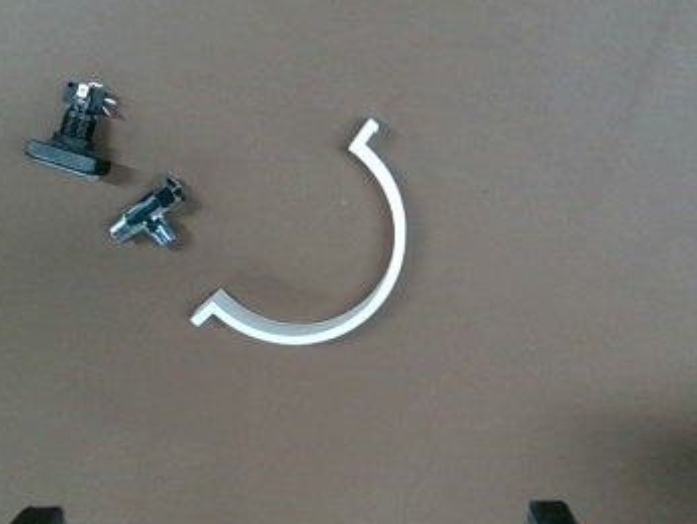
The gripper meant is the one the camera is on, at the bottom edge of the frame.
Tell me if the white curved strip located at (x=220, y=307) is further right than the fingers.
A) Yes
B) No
B) No
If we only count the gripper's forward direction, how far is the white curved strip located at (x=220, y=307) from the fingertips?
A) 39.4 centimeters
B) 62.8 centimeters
A) 39.4 centimeters
